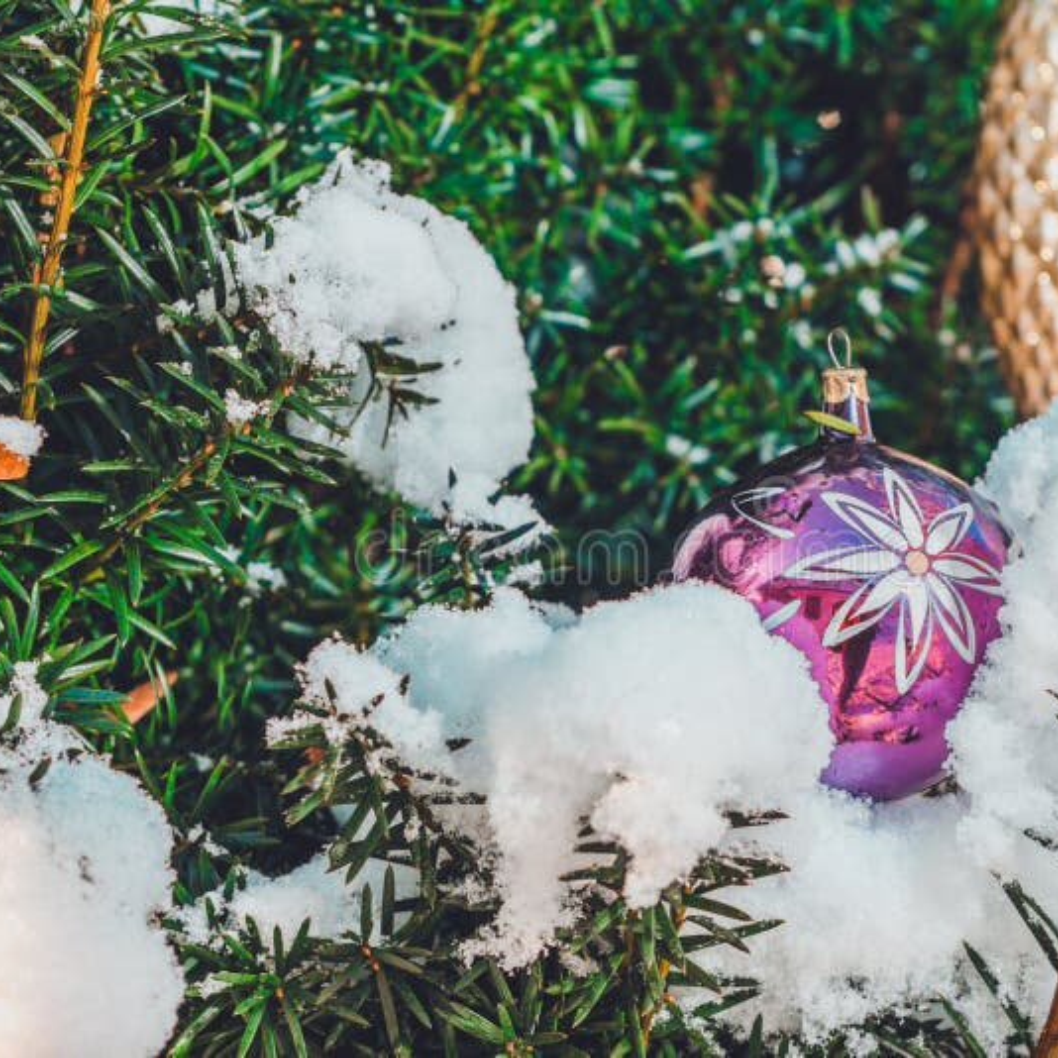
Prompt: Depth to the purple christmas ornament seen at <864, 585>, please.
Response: approx. 31.5 cm

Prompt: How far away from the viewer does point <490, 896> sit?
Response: approx. 28.1 cm

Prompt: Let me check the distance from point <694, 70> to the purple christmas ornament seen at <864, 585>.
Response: approx. 20.4 cm

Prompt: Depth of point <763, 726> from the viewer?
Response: approx. 27.6 cm

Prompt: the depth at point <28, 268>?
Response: approx. 29.8 cm

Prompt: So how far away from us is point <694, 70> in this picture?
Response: approx. 46.2 cm

